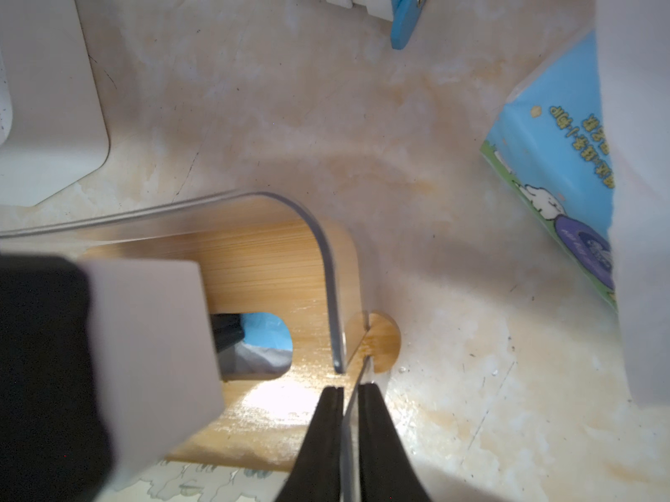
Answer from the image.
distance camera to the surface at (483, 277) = 165 mm
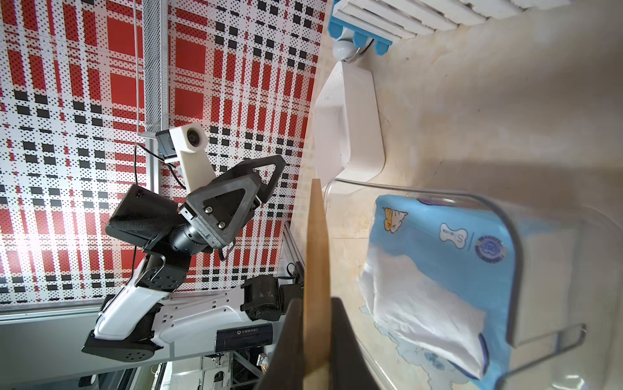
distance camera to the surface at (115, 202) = 644 mm
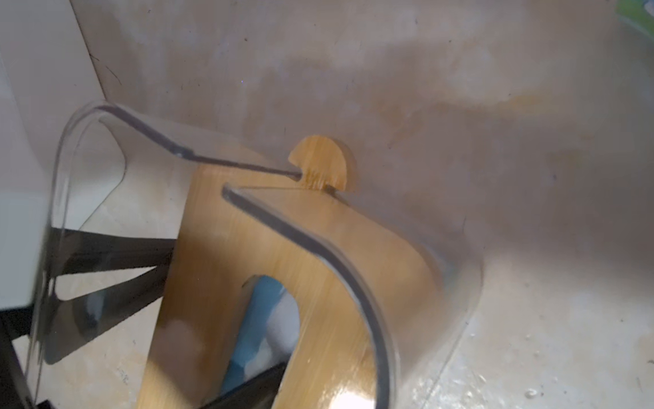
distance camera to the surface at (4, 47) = 258 mm
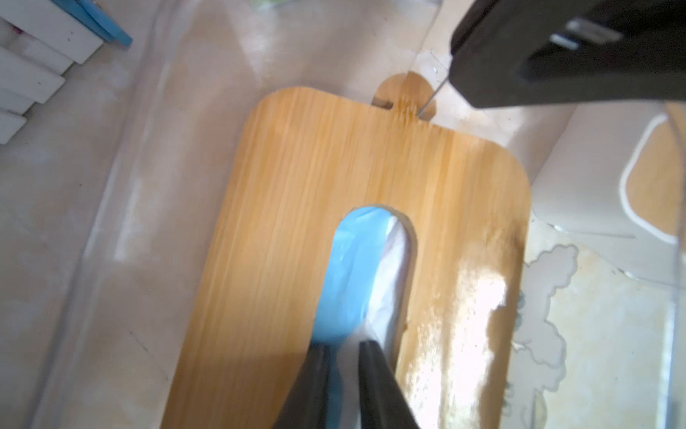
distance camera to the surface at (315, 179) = 94 mm
